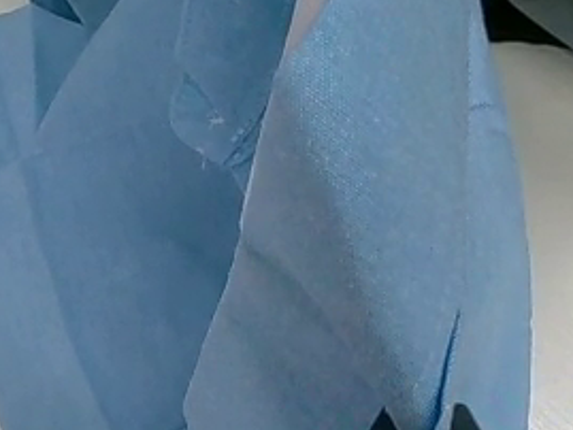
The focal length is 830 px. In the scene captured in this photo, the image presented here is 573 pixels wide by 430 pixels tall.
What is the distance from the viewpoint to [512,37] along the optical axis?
17.58 inches

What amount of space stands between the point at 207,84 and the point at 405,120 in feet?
0.41

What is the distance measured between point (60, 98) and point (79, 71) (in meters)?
0.02

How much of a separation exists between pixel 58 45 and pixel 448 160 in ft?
1.09

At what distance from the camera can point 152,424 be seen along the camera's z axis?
37.3 cm

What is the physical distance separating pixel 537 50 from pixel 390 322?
370 millimetres

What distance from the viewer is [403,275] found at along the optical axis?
0.12 meters

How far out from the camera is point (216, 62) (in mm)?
232

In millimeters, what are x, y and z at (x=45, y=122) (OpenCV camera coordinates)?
(-108, -41, 414)

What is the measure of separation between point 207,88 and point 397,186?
0.13 m

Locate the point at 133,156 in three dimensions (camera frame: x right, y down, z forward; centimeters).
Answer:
(-6.7, -2.5, 40.0)

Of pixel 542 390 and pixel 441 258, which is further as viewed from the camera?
pixel 542 390

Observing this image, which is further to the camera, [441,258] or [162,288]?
[162,288]

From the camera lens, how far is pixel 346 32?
0.11 m

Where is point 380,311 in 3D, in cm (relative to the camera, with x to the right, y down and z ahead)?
(1.3, 1.3, 11.4)

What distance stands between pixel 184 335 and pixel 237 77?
0.18m

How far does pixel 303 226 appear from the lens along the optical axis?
12.0 centimetres

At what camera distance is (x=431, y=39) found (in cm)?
12.3

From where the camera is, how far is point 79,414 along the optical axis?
0.38 m

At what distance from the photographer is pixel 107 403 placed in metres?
0.38
